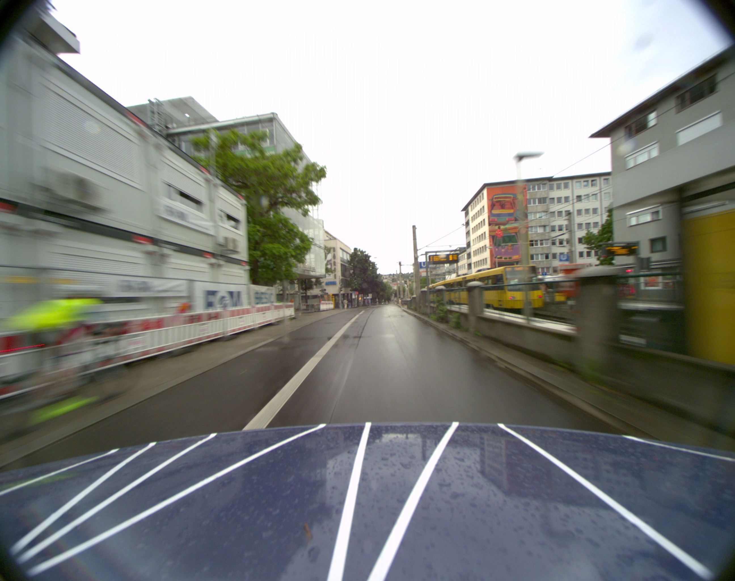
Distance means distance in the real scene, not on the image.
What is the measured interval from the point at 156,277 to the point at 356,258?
47.2 metres

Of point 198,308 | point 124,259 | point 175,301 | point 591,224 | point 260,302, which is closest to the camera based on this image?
point 124,259

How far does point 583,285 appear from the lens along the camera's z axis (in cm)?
400

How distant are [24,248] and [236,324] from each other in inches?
236

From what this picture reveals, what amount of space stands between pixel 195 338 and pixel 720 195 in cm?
1022

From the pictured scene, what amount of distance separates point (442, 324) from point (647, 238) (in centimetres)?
2505

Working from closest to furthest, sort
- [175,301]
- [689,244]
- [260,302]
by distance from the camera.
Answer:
1. [689,244]
2. [175,301]
3. [260,302]

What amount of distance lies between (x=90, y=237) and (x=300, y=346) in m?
5.41

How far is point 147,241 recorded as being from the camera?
623 cm

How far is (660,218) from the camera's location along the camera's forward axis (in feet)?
11.4

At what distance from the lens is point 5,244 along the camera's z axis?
3.82 metres

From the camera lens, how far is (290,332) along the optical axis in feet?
37.9

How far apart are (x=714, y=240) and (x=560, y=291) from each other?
1.83 m

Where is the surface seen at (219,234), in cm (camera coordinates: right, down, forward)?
(-540, -211, 929)

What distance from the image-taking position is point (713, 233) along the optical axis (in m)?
2.64

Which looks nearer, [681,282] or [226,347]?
[681,282]

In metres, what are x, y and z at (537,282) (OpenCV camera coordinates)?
(12.27, -0.83, 18.84)

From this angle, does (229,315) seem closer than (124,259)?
No

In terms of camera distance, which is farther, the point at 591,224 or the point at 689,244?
the point at 591,224

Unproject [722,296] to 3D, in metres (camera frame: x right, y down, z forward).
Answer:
(3.58, 0.03, 2.61)

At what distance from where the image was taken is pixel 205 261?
27.7ft

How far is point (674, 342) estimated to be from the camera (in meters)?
2.98

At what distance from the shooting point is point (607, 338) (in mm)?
3404
